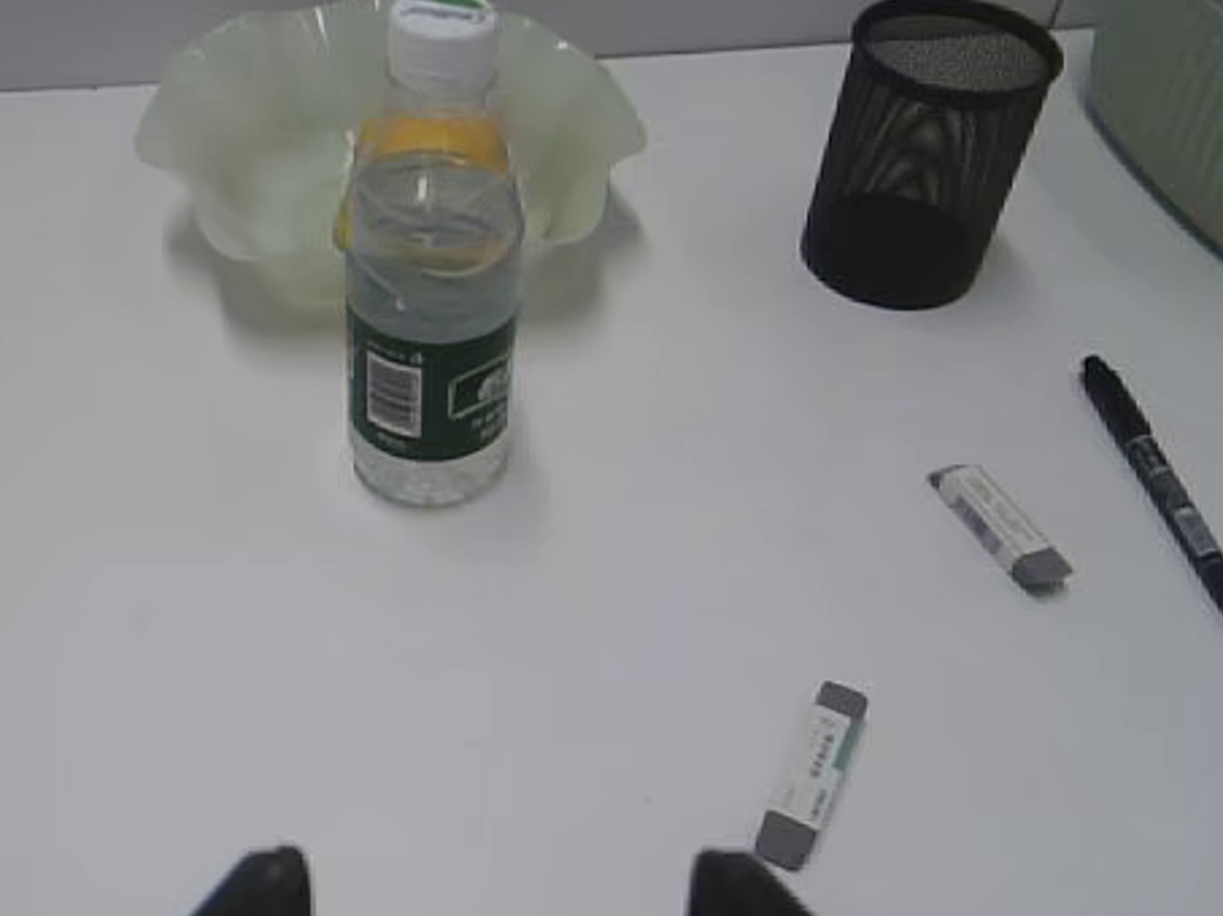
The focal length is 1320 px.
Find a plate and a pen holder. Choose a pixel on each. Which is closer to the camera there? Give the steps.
Plate: at (209, 139), depth ≈ 57.5 cm
Pen holder: at (924, 152), depth ≈ 51.8 cm
Compare the depths: 51.8 < 57.5
Closer: pen holder
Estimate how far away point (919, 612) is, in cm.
45.6
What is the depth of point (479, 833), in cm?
39.4
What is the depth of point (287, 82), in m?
0.61
